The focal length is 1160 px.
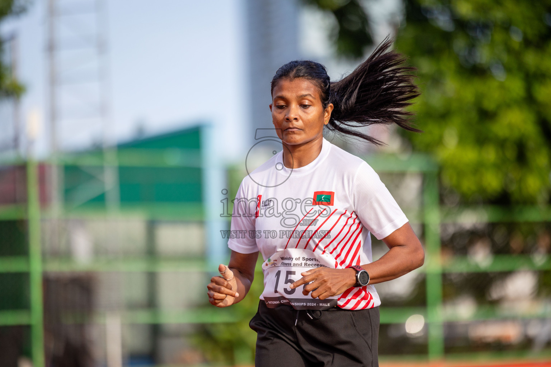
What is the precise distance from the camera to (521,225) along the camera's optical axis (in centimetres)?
1570

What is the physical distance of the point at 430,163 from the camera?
606 inches

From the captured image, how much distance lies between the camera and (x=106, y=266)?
1388 cm

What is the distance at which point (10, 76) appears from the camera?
600 inches

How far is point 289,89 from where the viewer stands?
16.8 feet

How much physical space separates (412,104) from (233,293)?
1502 mm

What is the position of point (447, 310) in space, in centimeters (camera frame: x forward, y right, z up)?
(1544, 229, -169)

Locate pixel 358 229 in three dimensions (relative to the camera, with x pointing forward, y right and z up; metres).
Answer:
(5.10, 0.36, -0.20)

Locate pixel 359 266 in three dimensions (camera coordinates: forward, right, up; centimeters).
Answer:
(477, 35, -34)

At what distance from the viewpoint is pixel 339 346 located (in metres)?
5.00

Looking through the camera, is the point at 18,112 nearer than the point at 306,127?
No

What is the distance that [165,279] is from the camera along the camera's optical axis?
14.3 meters

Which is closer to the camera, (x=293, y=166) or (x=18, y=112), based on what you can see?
(x=293, y=166)

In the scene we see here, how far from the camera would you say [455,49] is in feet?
52.2

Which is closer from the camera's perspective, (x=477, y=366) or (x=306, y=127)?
(x=306, y=127)

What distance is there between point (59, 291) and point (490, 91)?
241 inches

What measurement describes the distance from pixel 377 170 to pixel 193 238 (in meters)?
2.65

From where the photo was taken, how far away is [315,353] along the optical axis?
16.5 feet

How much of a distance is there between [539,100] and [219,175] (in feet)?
14.3

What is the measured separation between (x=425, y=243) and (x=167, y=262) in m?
3.42

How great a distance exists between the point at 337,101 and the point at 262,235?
0.93 meters
